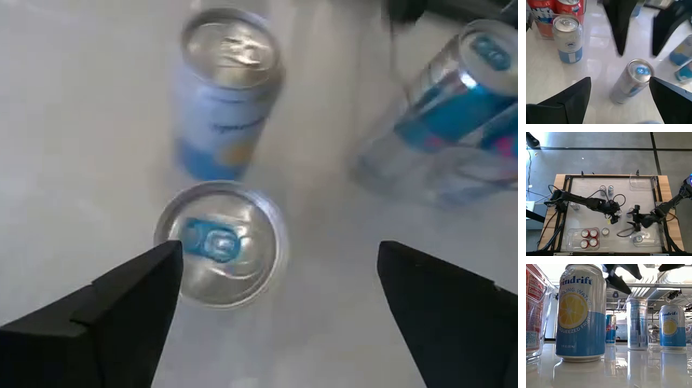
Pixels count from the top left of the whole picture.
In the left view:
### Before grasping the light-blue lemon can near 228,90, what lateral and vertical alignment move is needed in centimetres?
left by 2.3, up by 4.6

